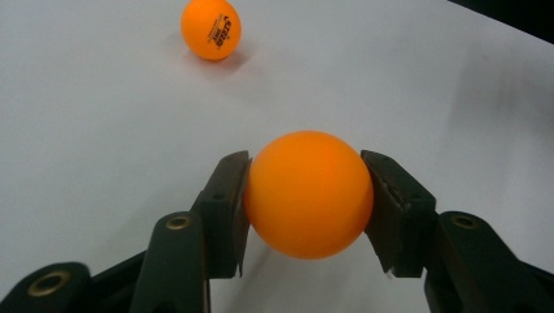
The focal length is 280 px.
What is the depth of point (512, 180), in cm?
18.3
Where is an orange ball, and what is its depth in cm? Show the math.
Location: (211, 21)
Endpoints: (182, 29), (241, 29)
Span in the image = 241 - 182 = 59 px
Real span ≈ 3.7 cm
Distance = focal length * real span / span in the image = 280 * 3.7 / 59 = 17.6 cm
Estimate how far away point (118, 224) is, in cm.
13.1
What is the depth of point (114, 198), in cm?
13.8
